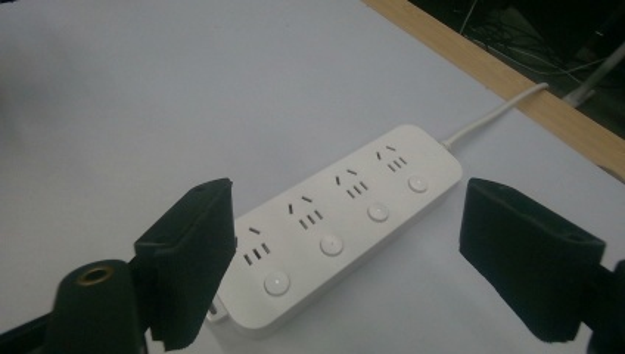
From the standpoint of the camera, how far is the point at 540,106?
0.381 metres

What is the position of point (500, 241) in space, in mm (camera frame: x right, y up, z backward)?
(48, -16, -81)

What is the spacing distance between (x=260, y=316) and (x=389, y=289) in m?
0.097

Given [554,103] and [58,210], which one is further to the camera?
[554,103]

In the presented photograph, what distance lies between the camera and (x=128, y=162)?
26.4 cm

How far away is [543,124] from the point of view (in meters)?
0.363

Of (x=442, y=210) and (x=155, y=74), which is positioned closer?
(x=442, y=210)

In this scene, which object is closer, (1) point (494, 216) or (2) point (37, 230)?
(1) point (494, 216)

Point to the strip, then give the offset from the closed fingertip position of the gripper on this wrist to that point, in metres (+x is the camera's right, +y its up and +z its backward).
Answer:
(330,233), offset (0.004, -0.031, -0.098)

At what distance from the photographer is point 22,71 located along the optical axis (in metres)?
0.311

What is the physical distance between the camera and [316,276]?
19.4cm

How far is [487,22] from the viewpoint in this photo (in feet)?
6.048

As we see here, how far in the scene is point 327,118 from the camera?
0.315 m

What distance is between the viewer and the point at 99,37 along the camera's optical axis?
352 mm

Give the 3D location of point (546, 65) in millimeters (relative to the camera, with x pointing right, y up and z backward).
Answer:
(1243, 589, -1687)

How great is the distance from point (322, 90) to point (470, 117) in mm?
158

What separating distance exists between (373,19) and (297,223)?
1.095 feet

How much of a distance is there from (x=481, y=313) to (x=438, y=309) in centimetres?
3.1
